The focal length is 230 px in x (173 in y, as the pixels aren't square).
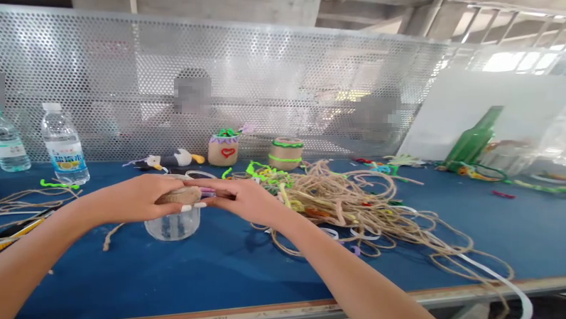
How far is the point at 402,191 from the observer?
31.45 inches

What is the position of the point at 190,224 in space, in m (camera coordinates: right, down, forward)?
(-0.127, 0.123, 0.293)

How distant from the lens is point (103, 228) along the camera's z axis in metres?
0.288

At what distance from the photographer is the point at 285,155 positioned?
0.730 m

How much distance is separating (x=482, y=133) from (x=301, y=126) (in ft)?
1.941

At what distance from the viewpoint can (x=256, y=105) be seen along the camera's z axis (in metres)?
1.143

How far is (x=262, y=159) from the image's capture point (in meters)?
0.892

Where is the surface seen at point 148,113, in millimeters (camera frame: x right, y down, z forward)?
(-579, -280, 897)

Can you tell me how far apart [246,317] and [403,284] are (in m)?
0.207

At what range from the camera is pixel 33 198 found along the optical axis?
321 millimetres

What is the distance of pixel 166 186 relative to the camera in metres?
0.232

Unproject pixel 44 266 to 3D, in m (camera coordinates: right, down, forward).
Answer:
(-0.208, 0.127, 0.137)

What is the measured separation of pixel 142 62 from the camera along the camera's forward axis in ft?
2.864

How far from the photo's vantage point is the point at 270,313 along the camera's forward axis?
23.1 cm
